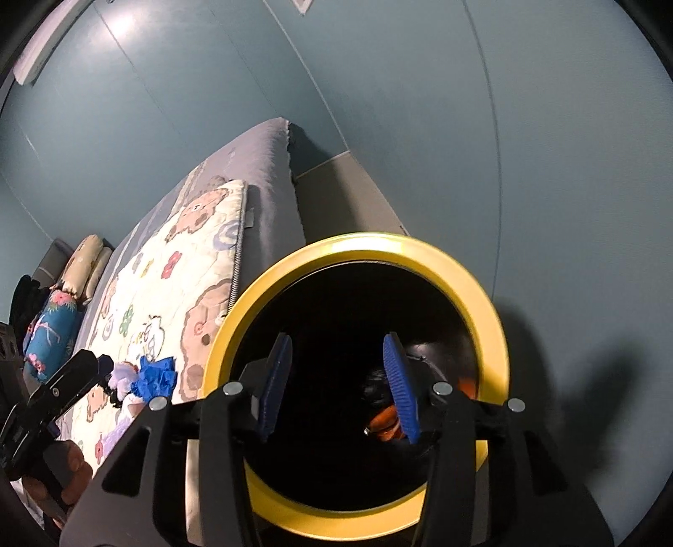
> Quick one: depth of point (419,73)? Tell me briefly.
About 23.4 cm from the camera.
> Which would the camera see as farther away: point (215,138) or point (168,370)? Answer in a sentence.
Point (215,138) sits farther back.
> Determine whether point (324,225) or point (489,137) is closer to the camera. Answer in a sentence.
Point (489,137) sits closer.
